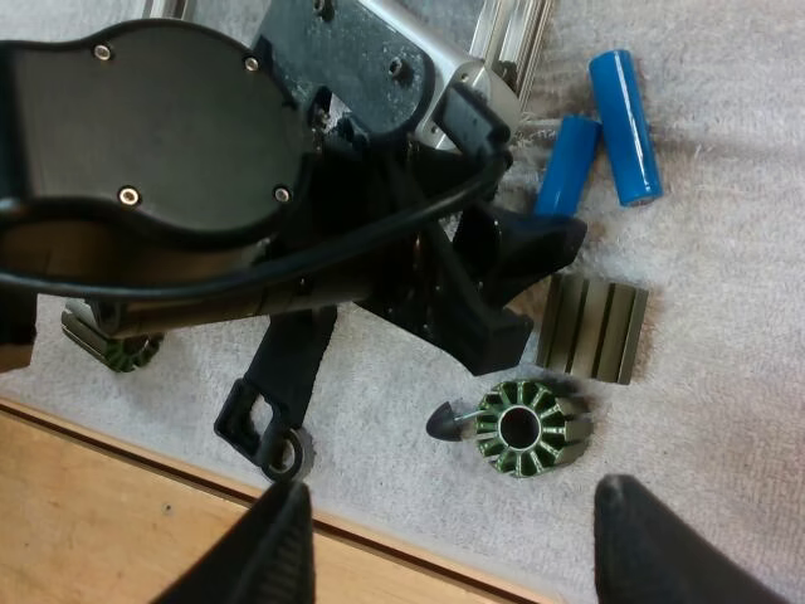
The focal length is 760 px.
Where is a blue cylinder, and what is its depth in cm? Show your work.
Location: (616, 91)
Endpoints: (607, 53), (643, 202)
Apparent size = sqrt((643 - 607)^2 + (202 - 53)^2) = 153 px
True size: about 6.6 cm
Distance = focal length * true size / apparent size = 760 * 6.6 / 153 = 32.8 cm
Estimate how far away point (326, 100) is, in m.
0.23
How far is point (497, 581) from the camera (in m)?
0.35
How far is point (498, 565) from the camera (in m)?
0.35
